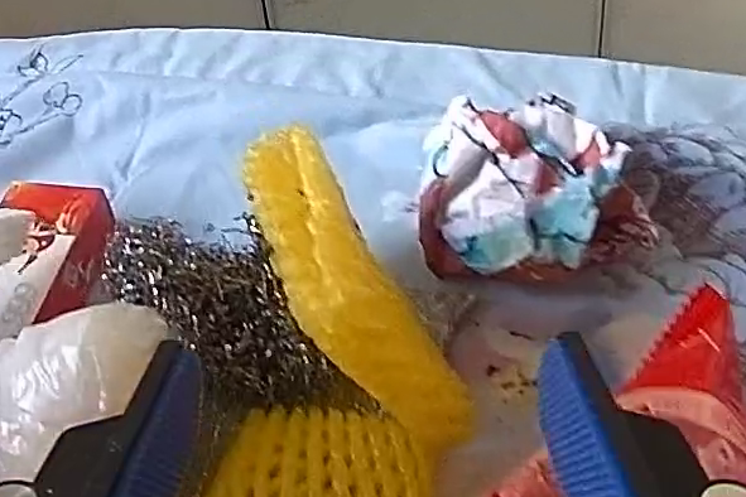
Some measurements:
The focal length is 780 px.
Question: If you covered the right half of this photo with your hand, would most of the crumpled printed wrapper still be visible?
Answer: no

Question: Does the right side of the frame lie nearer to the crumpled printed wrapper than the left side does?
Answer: yes

